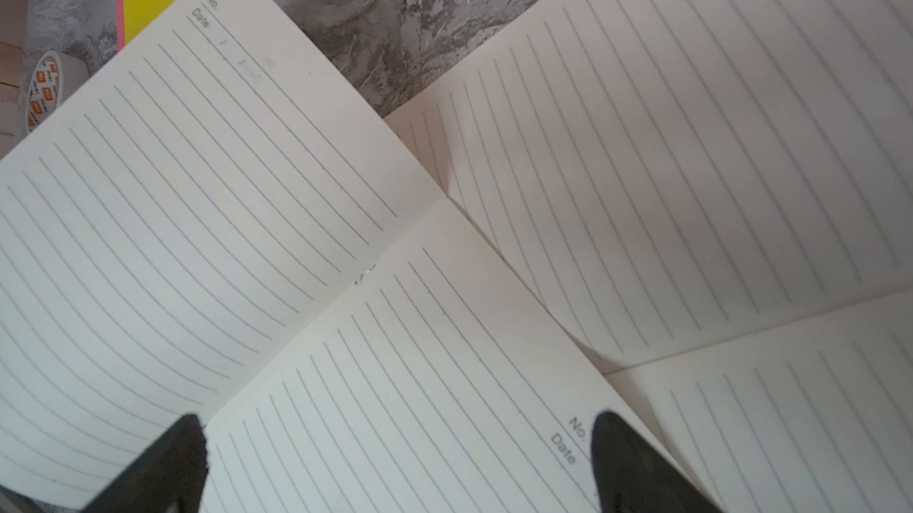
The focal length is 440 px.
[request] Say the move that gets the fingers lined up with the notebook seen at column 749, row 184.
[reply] 11.3 centimeters right and 2.6 centimeters up
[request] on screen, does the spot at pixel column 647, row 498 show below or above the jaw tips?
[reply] Below
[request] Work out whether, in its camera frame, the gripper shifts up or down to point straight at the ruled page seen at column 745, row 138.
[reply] Up
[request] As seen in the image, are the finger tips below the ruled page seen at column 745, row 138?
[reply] Yes
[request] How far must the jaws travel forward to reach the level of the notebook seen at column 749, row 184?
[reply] 6.7 centimeters
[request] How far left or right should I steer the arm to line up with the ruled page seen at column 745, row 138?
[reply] 11.3 centimeters right
